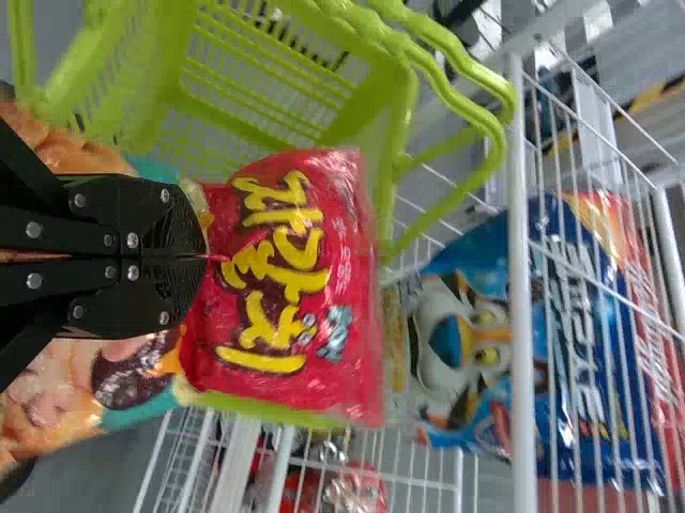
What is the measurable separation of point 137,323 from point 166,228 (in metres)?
0.034

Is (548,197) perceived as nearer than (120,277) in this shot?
No

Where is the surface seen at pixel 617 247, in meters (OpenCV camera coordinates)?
(0.261, -0.006, 0.406)

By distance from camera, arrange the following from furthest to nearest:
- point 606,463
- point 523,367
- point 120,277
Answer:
1. point 606,463
2. point 523,367
3. point 120,277

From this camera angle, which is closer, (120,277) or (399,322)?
(120,277)

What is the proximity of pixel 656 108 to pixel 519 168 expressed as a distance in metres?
1.888

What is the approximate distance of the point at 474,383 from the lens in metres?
0.406

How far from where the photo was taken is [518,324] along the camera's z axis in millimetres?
250

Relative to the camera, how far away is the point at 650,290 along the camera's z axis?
401 mm

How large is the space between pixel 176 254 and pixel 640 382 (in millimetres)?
405

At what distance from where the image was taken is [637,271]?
40.3 cm

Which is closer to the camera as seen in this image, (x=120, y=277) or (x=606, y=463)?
(x=120, y=277)

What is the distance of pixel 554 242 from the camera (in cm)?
40.4

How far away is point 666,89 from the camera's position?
1.694 metres

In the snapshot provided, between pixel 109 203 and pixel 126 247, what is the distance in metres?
0.013

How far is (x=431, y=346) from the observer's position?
44.4 centimetres

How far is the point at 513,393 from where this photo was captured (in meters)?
0.234

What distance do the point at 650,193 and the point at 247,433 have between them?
2.110ft

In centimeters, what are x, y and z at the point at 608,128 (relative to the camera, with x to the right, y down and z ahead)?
(106.0, -51.1, 169.8)

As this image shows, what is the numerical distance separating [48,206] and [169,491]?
3.034 ft

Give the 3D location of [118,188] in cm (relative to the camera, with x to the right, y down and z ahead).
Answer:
(-6.6, -1.9, 12.1)

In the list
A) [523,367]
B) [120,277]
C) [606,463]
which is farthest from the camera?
[606,463]

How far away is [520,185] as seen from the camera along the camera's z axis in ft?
0.960
